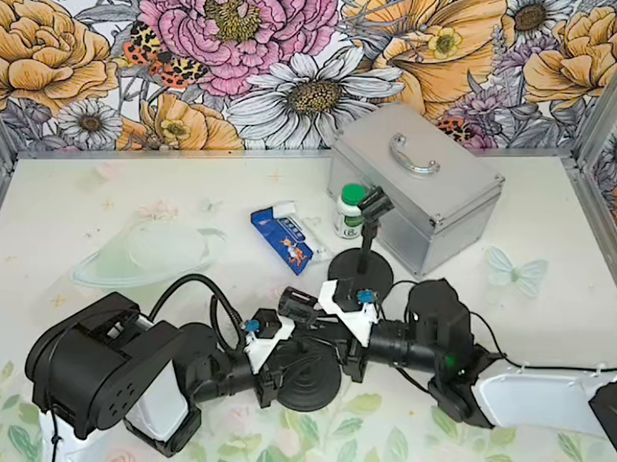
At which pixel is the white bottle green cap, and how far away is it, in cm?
(347, 222), 107.2 cm
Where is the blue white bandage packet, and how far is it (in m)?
(280, 224), 1.079 m
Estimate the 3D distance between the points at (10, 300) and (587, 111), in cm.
113.5
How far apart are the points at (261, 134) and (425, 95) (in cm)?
33.4
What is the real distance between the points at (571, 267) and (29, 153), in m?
1.07
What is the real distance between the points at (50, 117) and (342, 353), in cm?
77.4
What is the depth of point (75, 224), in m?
1.14
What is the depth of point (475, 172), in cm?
100.4
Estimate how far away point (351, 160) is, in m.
1.05
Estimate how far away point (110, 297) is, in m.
0.63
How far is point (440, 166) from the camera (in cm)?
99.1
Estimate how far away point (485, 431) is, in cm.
88.2
